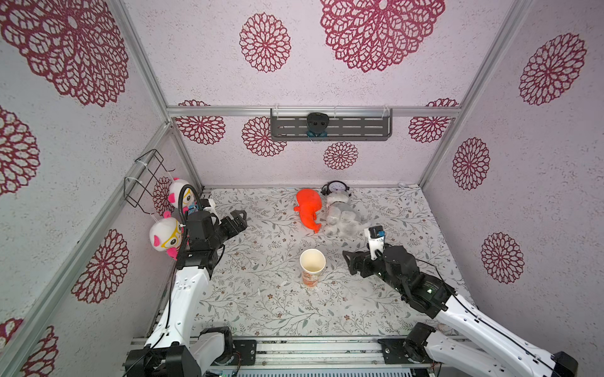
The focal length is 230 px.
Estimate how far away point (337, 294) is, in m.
0.88
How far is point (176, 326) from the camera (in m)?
0.43
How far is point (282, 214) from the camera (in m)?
1.12
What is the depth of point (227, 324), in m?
0.81
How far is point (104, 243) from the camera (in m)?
0.67
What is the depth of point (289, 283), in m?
0.91
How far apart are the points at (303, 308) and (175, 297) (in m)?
0.49
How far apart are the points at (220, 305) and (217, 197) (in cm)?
54.9
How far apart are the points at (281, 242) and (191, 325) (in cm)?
58.0
